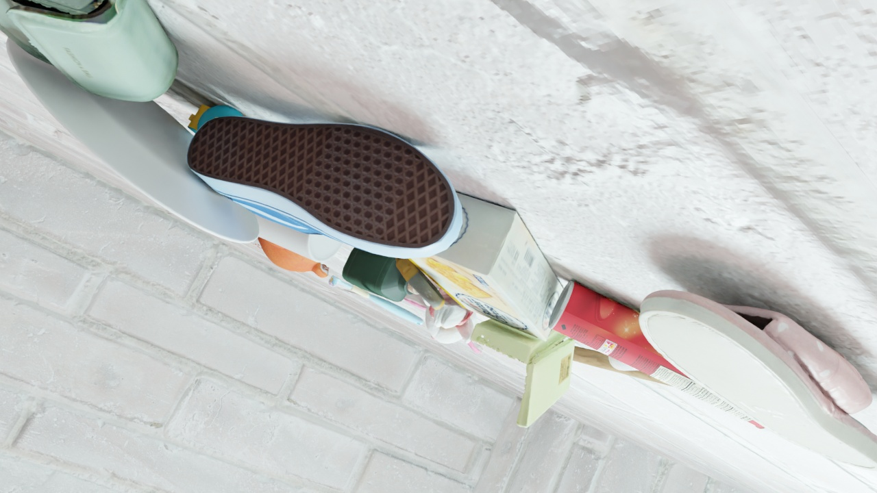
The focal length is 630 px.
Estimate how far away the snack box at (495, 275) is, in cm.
57.9
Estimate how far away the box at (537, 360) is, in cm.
70.2
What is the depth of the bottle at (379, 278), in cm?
93.2
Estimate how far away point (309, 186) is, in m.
0.453
